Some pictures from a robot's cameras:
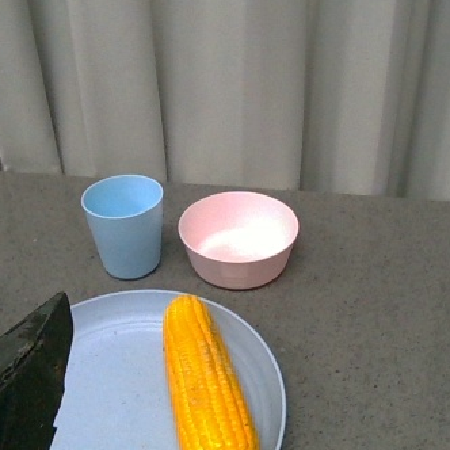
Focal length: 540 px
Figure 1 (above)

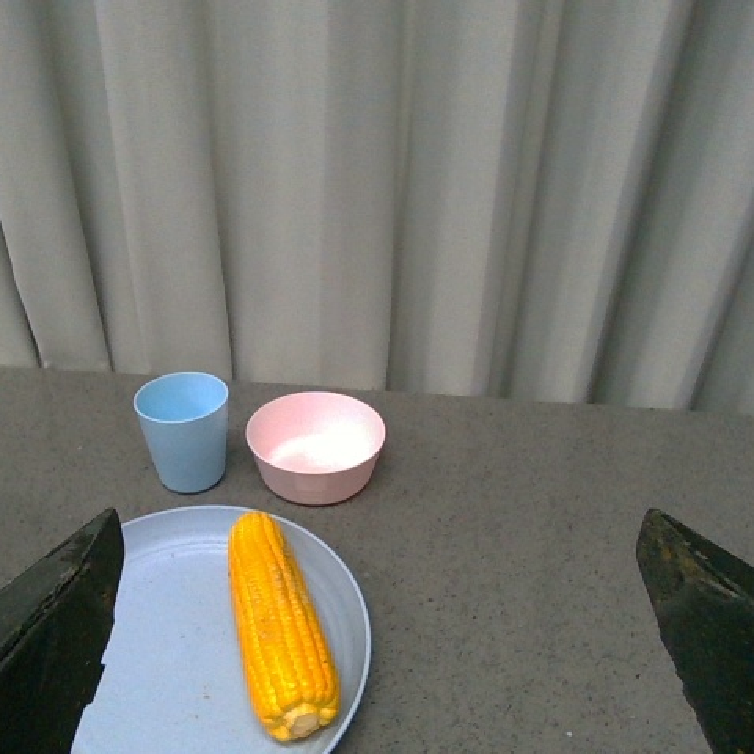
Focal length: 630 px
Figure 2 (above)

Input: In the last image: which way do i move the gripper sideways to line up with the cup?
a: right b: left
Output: b
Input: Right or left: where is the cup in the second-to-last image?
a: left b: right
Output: a
